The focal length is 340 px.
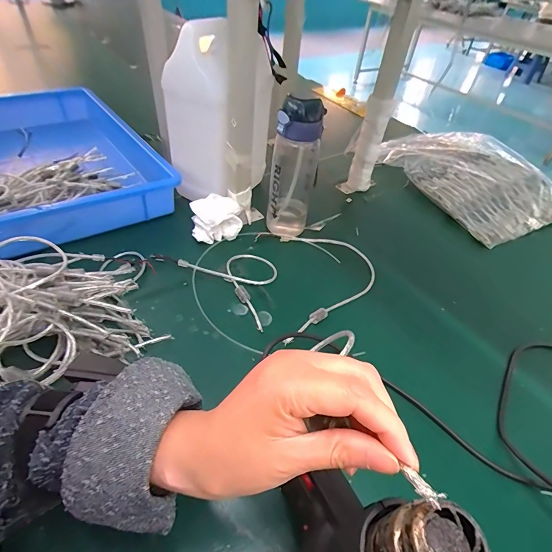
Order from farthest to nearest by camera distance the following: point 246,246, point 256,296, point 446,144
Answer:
1. point 446,144
2. point 246,246
3. point 256,296

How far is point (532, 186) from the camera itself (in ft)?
2.475

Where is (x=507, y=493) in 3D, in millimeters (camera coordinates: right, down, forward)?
(245, 231, 357)

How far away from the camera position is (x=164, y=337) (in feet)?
1.404

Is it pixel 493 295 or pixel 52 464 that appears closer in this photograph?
pixel 52 464

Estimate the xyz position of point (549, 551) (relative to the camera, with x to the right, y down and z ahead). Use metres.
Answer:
(0.264, 0.266, 0.326)

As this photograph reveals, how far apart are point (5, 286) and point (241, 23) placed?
0.434 metres

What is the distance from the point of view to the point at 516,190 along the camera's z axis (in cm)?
72.9

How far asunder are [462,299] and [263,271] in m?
0.354

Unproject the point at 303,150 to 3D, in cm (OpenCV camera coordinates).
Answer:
(4.5, -20.2, 54.2)

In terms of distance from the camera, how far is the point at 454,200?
732 mm

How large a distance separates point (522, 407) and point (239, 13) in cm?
68.6

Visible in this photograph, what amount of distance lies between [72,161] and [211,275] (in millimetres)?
323

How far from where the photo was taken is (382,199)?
751 millimetres

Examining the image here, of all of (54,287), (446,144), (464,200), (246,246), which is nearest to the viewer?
(54,287)

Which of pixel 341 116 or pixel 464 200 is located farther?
pixel 341 116

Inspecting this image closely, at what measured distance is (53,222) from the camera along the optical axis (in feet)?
1.612

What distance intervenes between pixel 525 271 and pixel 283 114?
0.527m

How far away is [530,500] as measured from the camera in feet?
1.172

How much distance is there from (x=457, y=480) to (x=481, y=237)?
476mm

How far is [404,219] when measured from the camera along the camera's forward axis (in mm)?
712

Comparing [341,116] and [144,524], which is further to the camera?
[341,116]

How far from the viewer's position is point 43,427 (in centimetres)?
23.3
